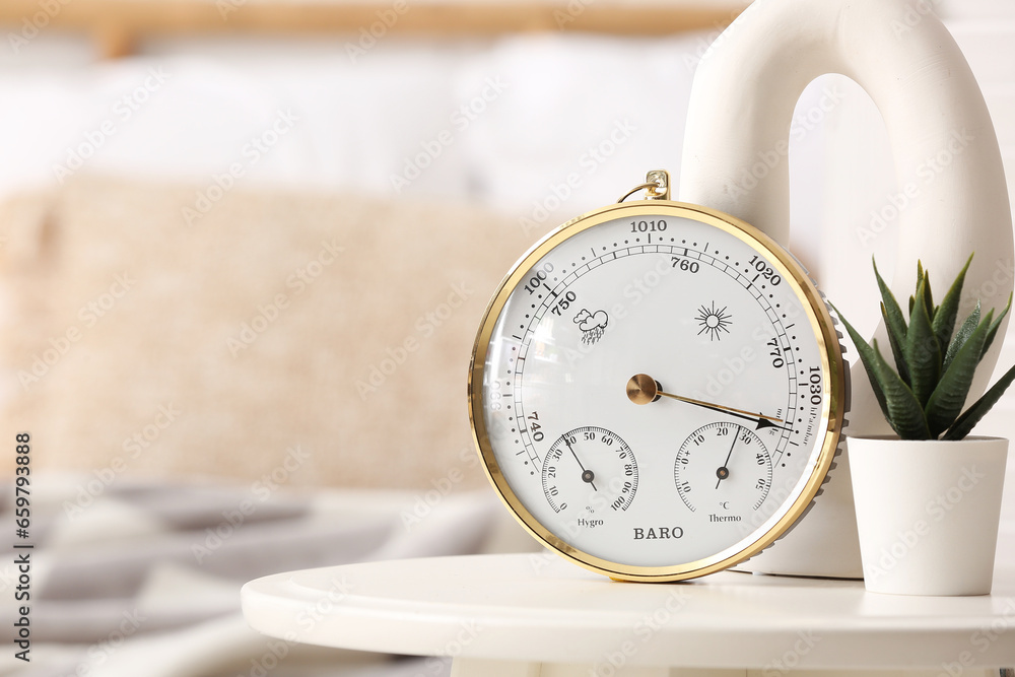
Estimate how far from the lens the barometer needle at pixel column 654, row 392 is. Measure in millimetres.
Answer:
496mm
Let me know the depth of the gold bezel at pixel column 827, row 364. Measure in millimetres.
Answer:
482mm
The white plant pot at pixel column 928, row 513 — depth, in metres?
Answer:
0.459m
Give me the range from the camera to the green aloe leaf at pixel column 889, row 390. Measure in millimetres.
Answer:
466mm
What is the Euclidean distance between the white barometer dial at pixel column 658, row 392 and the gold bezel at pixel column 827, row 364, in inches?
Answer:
2.4in
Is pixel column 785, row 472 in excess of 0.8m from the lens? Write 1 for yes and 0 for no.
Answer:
0
